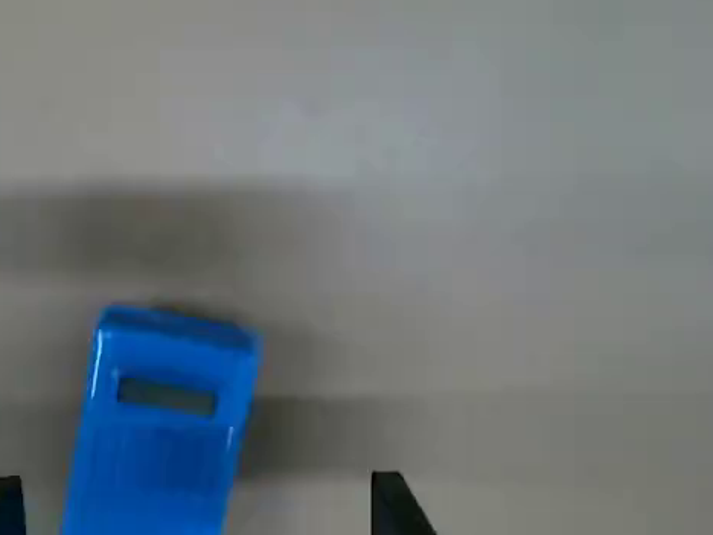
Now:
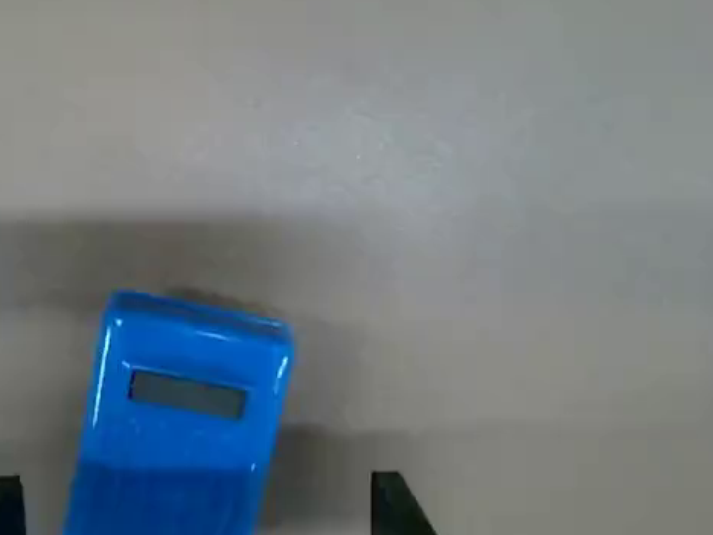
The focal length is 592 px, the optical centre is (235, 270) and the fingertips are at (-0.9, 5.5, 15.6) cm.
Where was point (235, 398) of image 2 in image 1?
[208, 399]
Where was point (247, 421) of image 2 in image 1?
[219, 419]
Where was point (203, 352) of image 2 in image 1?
[181, 361]
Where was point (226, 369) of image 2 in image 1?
[201, 375]
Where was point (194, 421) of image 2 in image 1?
[173, 419]
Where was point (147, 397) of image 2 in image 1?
[133, 399]
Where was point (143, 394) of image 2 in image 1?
[130, 396]
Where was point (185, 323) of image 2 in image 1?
[165, 337]
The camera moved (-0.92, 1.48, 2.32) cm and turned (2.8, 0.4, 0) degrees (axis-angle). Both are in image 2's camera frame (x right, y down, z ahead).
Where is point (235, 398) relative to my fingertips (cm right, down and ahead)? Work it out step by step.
Match in image 1: (208, 399)
Lens distortion: small
Corrected for the turn = (208, 399) rotated by (-2.8, -0.4, 0) degrees = (204, 430)
Parallax in y = 430 - 398 = 32 px
Pixels from centre = 430 - 270 = 160 px
Depth = (focal length * move down - pixels from centre * move ahead) / parallax = (592 * 1.48 - 160 * 2.32) / 32 = (876.16 - 371.2) / 32 = 504.96 / 32 = 15.8 cm
Right of the camera = (x - centre x) * depth / focal length = (235 - 235) * 15.8 / 592 = 0.0 cm
Down from the camera = (y - centre y) * depth / focal length = (398 - 270) * 15.8 / 592 = 3.4 cm
Offset = (right, down, depth) - fingertips = (0.0, 3.4, 15.8) - (-0.9, 5.5, 15.6) = (0.9, -2.1, 0.2) cm
Would the fingertips close on that exact spot? no
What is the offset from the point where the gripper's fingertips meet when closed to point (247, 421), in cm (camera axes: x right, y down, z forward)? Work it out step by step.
Match in image 1: (219, 419)
Lens distortion: small
Corrected for the turn = (219, 419) rotated by (-2.8, -0.4, 0) degrees = (215, 450)
Parallax in x = 215 - 247 = -32 px
Pixels from centre = 215 - 235 = -20 px
Depth = (focal length * move right - pixels from centre * move ahead) / parallax = (592 * (-0.92) - (-20) * 2.32) / (-32) = (-544.64 - (-46.4)) / (-32) = -498.24 / (-32) = 15.6 cm
Right of the camera = (x - centre x) * depth / focal length = (247 - 235) * 15.6 / 592 = 0.3 cm
Down from the camera = (y - centre y) * depth / focal length = (421 - 270) * 15.6 / 592 = 4.0 cm
Offset = (right, down, depth) - fingertips = (0.3, 4.0, 15.6) - (-0.9, 5.5, 15.6) = (1.2, -1.5, 0.0) cm
Would the fingertips close on that exact spot? maybe
